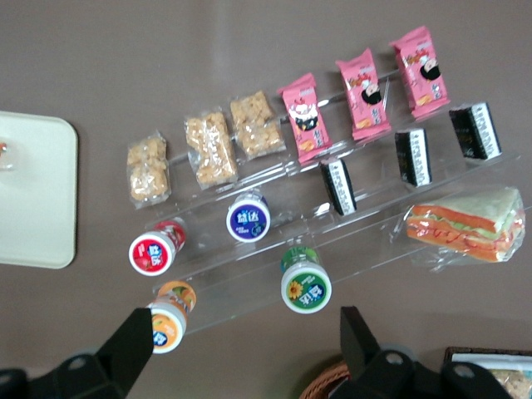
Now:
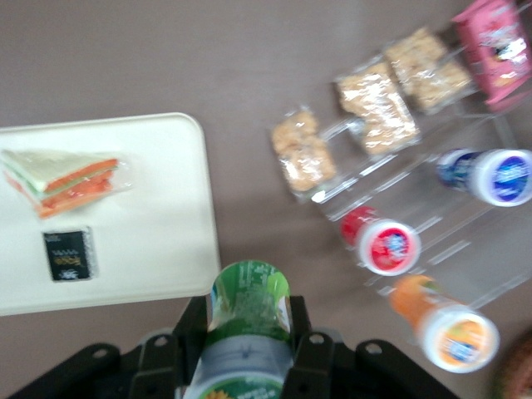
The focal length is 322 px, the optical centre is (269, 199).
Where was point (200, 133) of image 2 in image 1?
[75, 138]
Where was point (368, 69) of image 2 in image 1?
[208, 115]
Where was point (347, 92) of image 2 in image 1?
[188, 130]
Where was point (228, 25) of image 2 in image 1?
[112, 59]
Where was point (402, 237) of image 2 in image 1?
[160, 248]
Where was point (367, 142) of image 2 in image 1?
[197, 172]
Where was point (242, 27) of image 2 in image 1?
[122, 62]
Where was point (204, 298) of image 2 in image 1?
on the gripper
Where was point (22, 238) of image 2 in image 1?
out of view
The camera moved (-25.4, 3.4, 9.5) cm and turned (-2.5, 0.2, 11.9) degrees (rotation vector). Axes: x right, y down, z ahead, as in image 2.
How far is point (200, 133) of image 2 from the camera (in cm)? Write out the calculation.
Same point in image 1: (75, 138)
Lens distortion: small
With the camera's turn undone = (75, 138) rotated by (2.5, -0.2, -11.9) degrees = (62, 165)
Shift in x = 62 - 200 = -138 px
Pixels from centre = 62 - 269 = -207 px
Depth = (focal length · move right - pixels from centre · move ahead) / shift = (322 · (-25.4) - (-207) · 9.5) / (-138) = (-8178.8 - (-1966.5)) / (-138) = -6212.3 / (-138) = 45.0 cm
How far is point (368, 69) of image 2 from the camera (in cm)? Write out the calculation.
Same point in image 1: (208, 115)
Lens distortion: small
With the camera's turn undone = (208, 115) rotated by (2.5, -0.2, -11.9) degrees = (188, 115)
Shift in x = 188 - 368 = -180 px
Pixels from centre = 188 - 269 = -81 px
Depth = (focal length · move right - pixels from centre · move ahead) / shift = (322 · (-25.4) - (-81) · 9.5) / (-180) = (-8178.8 - (-769.5)) / (-180) = -7409.3 / (-180) = 41.2 cm
